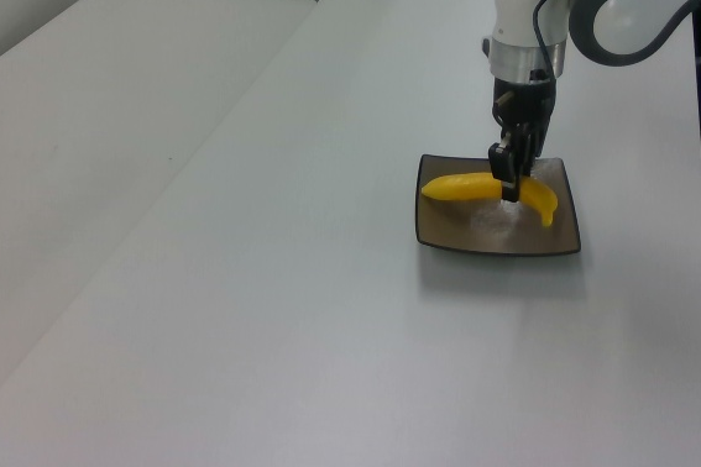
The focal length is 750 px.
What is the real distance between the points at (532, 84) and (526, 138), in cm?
7.8
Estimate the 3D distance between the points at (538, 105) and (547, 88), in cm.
2.3
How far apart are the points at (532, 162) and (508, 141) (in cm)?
8.8
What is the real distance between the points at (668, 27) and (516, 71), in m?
0.182
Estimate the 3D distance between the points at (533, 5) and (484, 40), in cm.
14.1
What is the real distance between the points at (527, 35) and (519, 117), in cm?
11.0
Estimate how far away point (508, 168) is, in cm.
96.0
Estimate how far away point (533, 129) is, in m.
0.987
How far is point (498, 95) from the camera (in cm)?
95.2
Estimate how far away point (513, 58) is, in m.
0.904
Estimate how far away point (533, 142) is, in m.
0.999
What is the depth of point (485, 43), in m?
0.995
